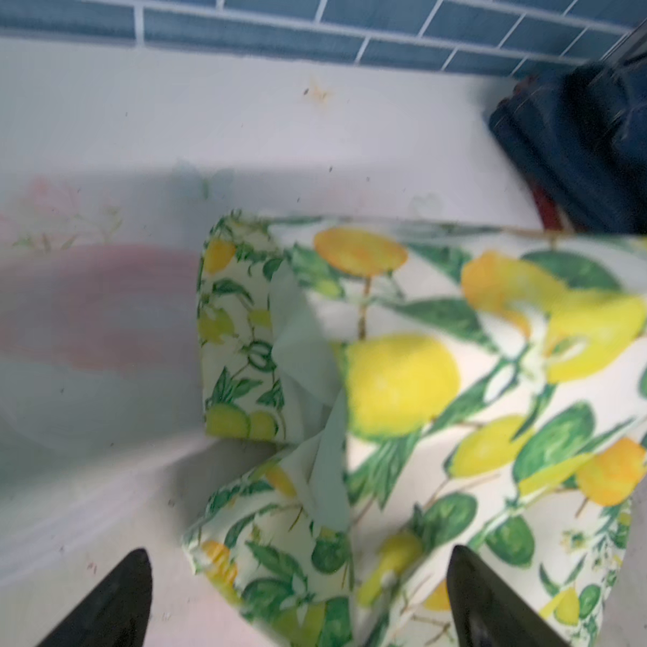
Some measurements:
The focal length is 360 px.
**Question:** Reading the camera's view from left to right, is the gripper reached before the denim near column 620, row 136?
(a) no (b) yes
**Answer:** b

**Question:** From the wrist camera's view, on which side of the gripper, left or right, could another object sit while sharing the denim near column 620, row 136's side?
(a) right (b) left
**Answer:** a

